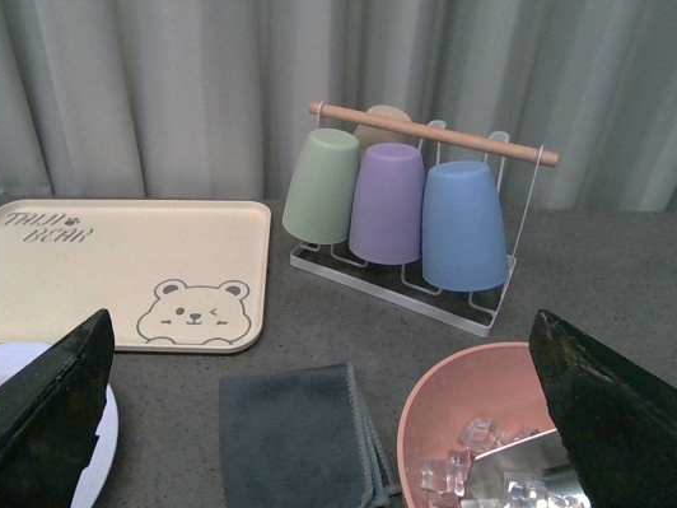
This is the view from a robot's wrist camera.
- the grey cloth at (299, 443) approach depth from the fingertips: 171 mm.
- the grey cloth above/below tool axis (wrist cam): Down by 282 mm.
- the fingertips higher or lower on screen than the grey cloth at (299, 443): Higher.
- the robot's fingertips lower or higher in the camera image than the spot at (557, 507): Higher.
